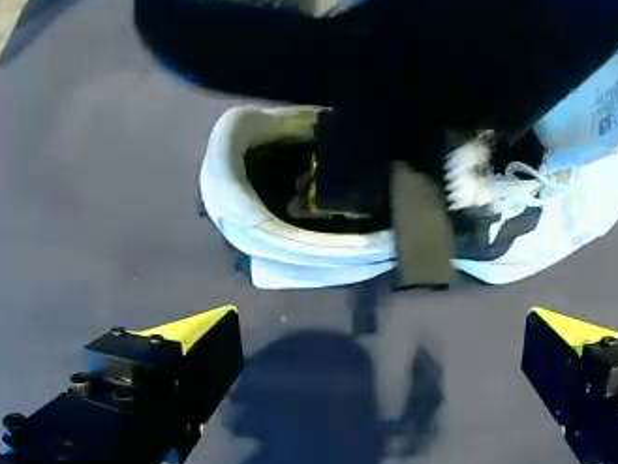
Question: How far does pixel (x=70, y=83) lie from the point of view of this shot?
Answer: Looking through the camera, pixel (x=70, y=83) is about 29.7 centimetres away.

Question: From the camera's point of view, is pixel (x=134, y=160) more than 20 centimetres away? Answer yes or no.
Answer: yes

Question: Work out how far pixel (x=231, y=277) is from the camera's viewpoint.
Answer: The camera is separated from pixel (x=231, y=277) by 25.5 centimetres.

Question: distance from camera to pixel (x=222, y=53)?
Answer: The z-distance from the camera to pixel (x=222, y=53) is 7.0 centimetres.

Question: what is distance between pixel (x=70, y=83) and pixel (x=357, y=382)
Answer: Between pixel (x=70, y=83) and pixel (x=357, y=382), the distance is 33.9 centimetres.

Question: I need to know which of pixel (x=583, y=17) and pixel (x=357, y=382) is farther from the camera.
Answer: Out of pixel (x=583, y=17) and pixel (x=357, y=382), the one further from the camera is pixel (x=357, y=382).

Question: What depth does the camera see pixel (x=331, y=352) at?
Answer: In this image, the depth of pixel (x=331, y=352) is roughly 24.2 centimetres.

